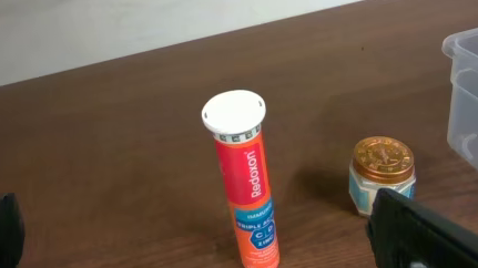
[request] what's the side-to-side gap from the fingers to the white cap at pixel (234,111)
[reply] Right: 18 millimetres.
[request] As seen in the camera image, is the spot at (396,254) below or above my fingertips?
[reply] Below.
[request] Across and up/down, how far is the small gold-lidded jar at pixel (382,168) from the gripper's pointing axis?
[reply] Right: 122 millimetres, then down: 86 millimetres.
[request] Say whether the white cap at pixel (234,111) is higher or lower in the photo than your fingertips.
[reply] Higher.
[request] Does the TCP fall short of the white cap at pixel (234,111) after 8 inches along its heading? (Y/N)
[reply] N.
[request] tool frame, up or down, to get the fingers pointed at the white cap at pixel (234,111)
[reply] Down.
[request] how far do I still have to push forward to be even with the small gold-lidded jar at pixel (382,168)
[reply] Roughly 120 millimetres.
